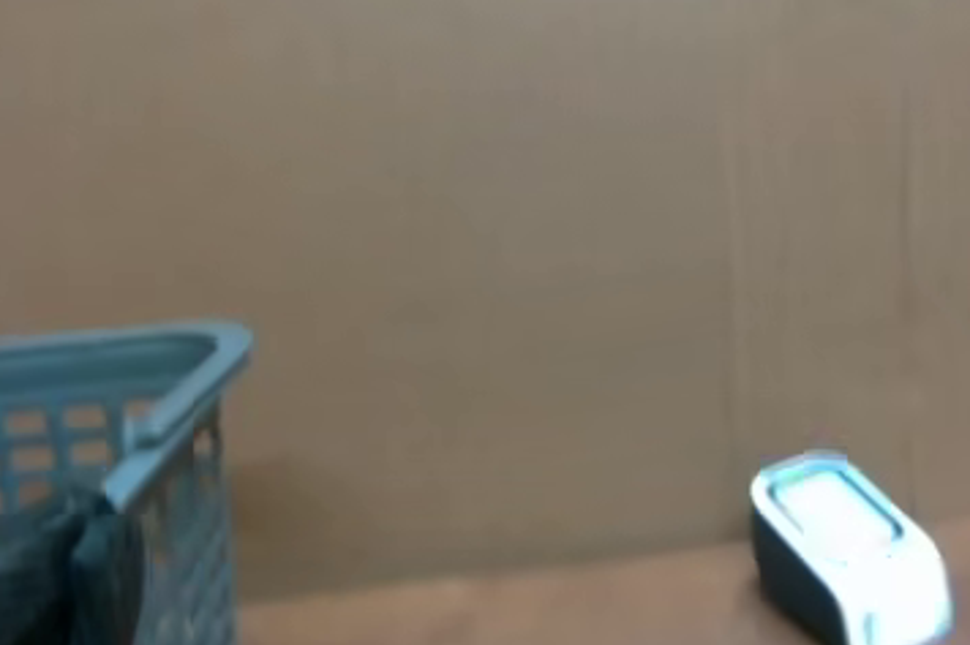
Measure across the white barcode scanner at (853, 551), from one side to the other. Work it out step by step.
Actual size ≈ 10.7 cm
Edge pixels: (790, 619), (895, 508)
Apparent size = √((895 - 790)² + (619 - 508)²) = 153 px
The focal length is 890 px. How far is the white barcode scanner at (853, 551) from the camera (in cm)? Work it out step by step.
Distance = focal length × actual size / apparent size = 890 × 10.7 / 153 = 62.2 cm
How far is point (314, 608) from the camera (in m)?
0.707
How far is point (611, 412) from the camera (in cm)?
71.6
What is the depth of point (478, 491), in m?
0.728
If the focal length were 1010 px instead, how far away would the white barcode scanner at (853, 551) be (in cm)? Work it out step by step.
Distance = focal length × actual size / apparent size = 1010 × 10.7 / 153 = 70.6 cm
